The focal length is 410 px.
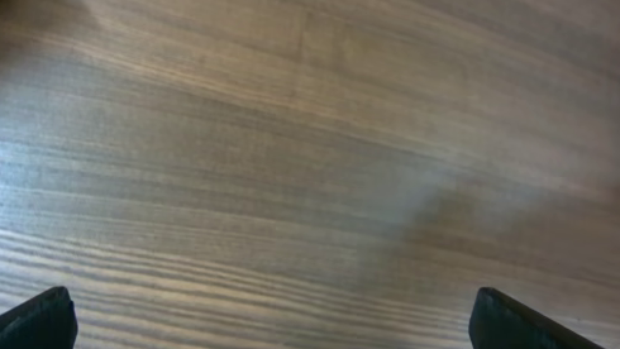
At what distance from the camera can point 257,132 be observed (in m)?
0.31

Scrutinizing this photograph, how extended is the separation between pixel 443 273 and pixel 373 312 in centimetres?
7.3

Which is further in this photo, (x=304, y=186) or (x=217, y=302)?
(x=304, y=186)

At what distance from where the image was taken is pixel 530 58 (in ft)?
1.46

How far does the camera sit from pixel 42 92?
10.16 inches

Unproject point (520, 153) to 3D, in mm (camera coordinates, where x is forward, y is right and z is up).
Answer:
(411, 202, 20)

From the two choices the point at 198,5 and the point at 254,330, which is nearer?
the point at 254,330

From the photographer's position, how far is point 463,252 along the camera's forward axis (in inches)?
14.29

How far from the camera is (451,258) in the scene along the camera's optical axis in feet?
1.17

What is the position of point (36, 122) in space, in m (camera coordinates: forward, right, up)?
(0.253, -0.180, 0.034)

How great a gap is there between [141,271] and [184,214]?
46 millimetres

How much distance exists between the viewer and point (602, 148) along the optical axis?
45.7cm

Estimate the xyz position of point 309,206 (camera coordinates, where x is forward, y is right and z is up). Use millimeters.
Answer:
(317, -1, -24)

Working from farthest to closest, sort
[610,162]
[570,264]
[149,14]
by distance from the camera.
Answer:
[610,162] → [570,264] → [149,14]

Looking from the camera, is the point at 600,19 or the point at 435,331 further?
the point at 600,19

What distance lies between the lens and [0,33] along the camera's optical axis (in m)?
0.25

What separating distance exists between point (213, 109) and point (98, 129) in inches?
3.21

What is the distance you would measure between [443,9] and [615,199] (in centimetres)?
26.6

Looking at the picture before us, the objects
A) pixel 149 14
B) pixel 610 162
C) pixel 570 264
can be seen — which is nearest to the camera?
pixel 149 14

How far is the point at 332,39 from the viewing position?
0.35 m

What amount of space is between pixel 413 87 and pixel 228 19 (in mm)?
174

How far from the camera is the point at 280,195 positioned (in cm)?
30.9

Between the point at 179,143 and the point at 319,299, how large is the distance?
153 mm
